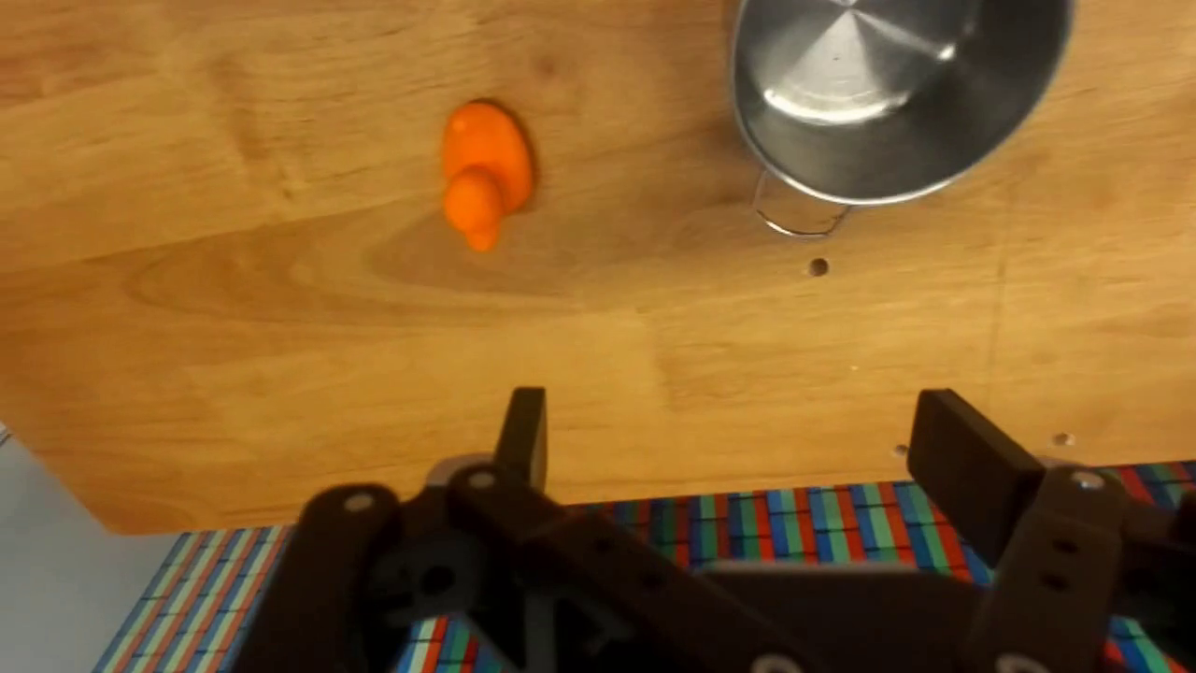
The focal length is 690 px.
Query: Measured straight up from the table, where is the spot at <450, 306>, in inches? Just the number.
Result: 0.0
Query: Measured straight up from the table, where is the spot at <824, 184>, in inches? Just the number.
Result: 2.4
